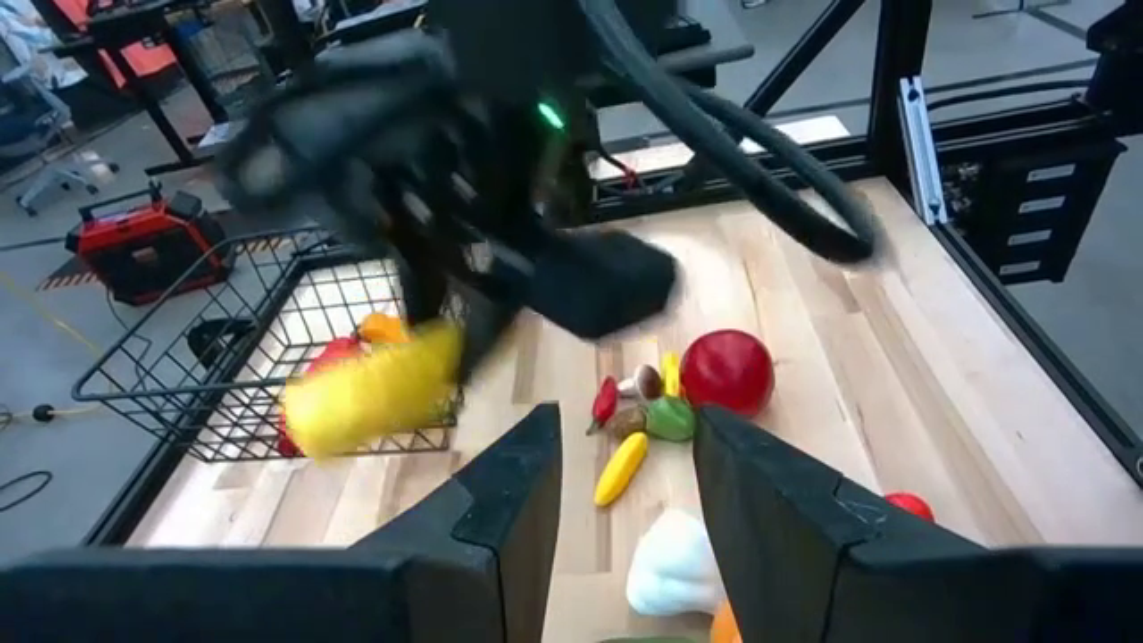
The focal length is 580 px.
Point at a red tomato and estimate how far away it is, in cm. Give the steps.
Location: (727, 365)
Edges: (683, 361), (774, 380)
Apparent span = √((774 − 683)² + (380 − 361)²) = 93 px
Physical span ≈ 6.6 cm
Depth = focal length × physical span / apparent span = 580 × 6.6 / 93 = 41.2 cm
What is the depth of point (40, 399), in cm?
221.3
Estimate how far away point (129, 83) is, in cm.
344.6
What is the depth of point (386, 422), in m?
0.27
